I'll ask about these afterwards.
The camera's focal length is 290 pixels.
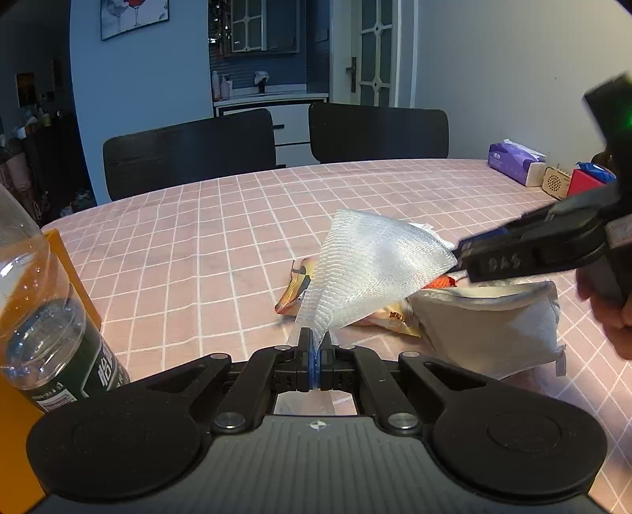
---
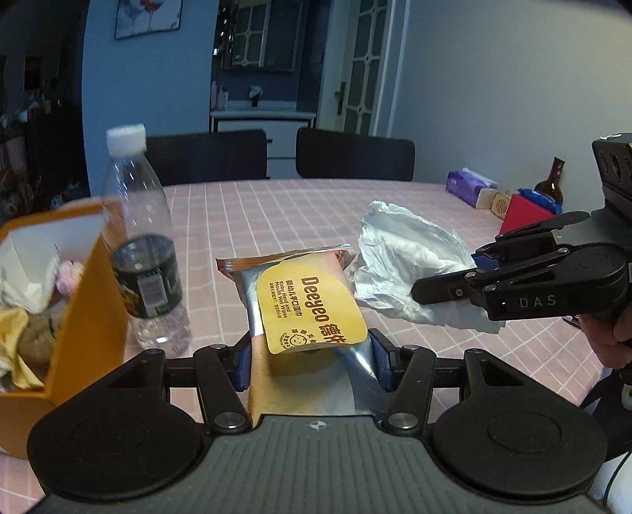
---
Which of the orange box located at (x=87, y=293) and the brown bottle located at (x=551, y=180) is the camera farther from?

the brown bottle

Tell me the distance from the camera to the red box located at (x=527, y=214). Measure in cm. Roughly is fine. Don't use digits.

fifty-seven centimetres

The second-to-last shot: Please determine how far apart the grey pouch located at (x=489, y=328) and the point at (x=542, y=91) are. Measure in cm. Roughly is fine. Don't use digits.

seventy-eight centimetres

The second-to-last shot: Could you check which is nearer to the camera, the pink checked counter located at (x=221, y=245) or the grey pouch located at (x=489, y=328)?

the grey pouch

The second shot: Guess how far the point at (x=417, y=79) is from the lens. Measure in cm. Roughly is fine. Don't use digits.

one hundred three centimetres

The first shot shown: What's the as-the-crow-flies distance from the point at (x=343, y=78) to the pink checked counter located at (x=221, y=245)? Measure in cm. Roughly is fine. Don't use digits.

one hundred seventy-three centimetres

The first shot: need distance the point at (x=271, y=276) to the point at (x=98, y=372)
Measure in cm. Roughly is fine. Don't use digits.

twenty-three centimetres

